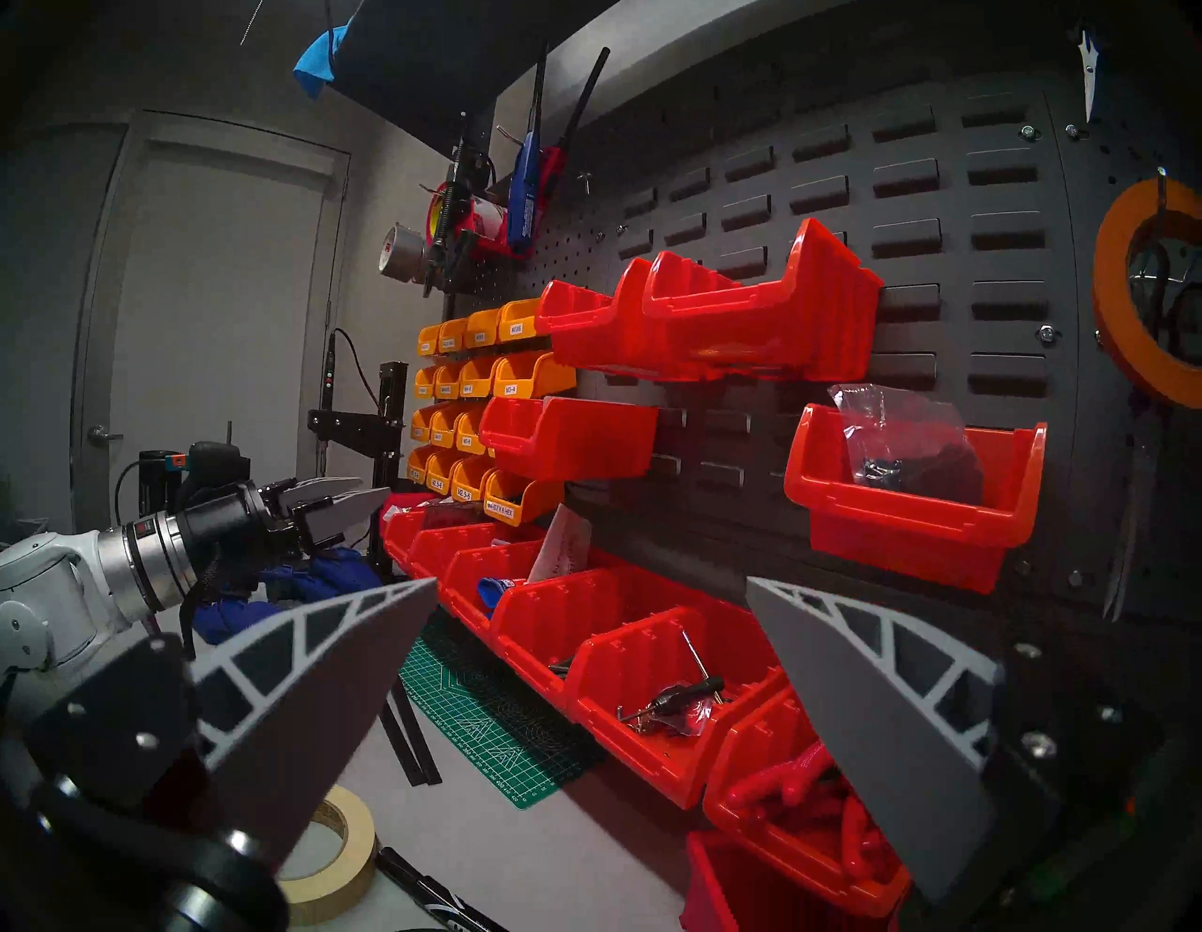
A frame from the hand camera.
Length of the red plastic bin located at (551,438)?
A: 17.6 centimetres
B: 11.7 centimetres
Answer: A
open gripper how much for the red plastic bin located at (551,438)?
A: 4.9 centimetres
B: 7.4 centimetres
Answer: B
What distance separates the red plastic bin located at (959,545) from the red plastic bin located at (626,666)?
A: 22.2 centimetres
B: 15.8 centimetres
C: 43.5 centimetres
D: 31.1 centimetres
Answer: A
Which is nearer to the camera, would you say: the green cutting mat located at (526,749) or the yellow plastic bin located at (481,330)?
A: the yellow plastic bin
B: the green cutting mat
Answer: B
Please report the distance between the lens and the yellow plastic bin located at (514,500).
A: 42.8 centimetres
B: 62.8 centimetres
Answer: B
